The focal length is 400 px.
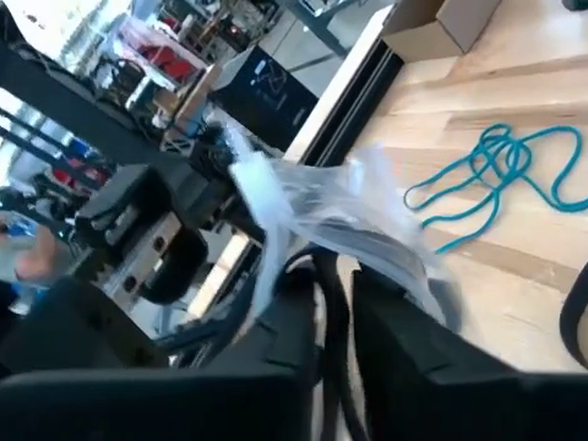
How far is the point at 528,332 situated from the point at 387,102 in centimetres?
33.3

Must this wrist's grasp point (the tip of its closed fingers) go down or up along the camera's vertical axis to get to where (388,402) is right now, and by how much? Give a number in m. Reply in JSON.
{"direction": "down", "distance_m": 0.018}

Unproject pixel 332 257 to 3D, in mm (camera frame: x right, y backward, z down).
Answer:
(11, -108, 10)

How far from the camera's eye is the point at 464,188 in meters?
0.307

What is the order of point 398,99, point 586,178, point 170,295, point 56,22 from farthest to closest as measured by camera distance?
point 56,22 > point 398,99 > point 586,178 > point 170,295

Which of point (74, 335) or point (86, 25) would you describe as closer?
point (74, 335)

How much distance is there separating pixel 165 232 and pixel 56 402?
5.36 inches

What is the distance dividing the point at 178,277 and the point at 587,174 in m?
0.243

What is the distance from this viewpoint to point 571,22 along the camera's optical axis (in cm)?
30.6

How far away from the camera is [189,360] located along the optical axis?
1.613 ft

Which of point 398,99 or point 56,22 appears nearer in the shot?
point 398,99

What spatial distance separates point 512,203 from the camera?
0.266 m

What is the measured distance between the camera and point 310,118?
2.149 ft

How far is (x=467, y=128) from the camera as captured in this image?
0.342 m

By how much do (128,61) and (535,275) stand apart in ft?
14.166

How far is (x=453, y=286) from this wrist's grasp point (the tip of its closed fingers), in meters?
0.190

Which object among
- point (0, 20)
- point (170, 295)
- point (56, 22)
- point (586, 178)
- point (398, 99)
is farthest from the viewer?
point (56, 22)

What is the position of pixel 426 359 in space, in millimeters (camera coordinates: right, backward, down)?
(21, -62, 22)

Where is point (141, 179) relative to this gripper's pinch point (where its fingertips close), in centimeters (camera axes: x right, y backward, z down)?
(-7.2, -4.4, -3.4)

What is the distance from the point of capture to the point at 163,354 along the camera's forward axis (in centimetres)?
14.7

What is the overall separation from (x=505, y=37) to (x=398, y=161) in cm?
14.9

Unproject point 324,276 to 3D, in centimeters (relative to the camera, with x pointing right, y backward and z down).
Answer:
(0.8, -10.5, 1.5)

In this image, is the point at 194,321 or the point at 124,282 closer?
the point at 124,282

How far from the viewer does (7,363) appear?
0.106 metres

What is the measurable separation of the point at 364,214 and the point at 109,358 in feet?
0.274

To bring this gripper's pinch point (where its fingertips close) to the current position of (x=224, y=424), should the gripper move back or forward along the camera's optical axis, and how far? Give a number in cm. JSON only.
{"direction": "back", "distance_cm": 7.3}

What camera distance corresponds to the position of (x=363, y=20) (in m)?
2.801
